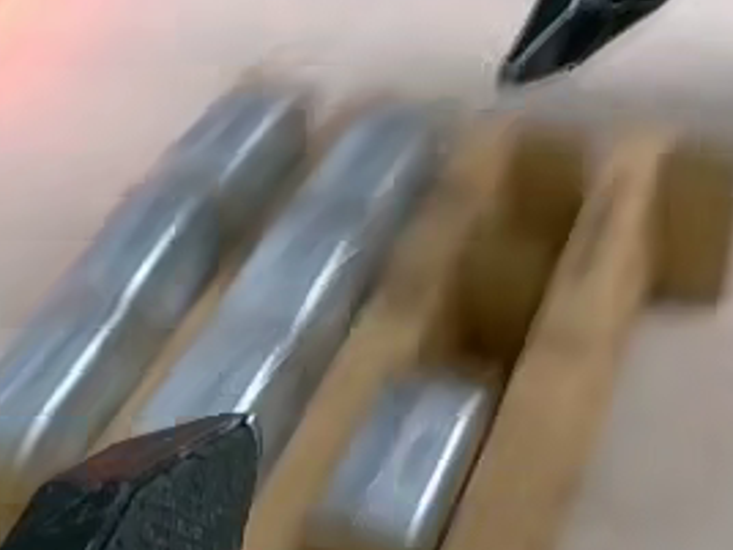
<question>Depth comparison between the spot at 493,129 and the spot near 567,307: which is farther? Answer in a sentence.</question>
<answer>Between the spot at 493,129 and the spot near 567,307, the one lying at greater depth is the spot at 493,129.</answer>
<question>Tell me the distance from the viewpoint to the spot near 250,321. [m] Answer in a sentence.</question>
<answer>Seen from the camera, the spot near 250,321 lies at a depth of 0.259m.</answer>
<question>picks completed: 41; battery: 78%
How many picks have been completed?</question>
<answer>41 picks</answer>
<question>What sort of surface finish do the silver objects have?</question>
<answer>shiny and metallic, with bright streaks</answer>
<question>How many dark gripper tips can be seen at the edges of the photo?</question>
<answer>two</answer>
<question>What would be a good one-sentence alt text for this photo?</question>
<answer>A blurry close-up of shiny silver cylinders lying in a tan slotted holder, with dark gripper tips at the edges.</answer>
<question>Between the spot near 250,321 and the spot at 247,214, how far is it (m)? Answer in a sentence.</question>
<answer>The estimated distance from the spot near 250,321 to the spot at 247,214 is 0.057m.</answer>
